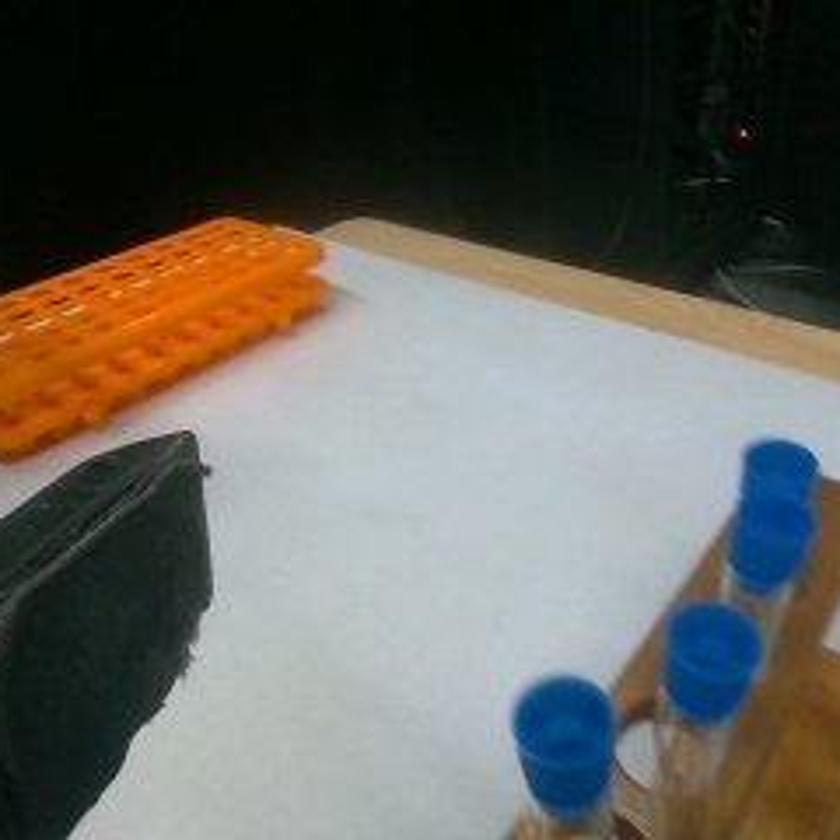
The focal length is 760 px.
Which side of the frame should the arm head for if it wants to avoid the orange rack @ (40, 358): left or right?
right
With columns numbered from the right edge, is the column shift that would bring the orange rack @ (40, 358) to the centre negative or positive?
negative
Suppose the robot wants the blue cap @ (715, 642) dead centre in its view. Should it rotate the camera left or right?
right
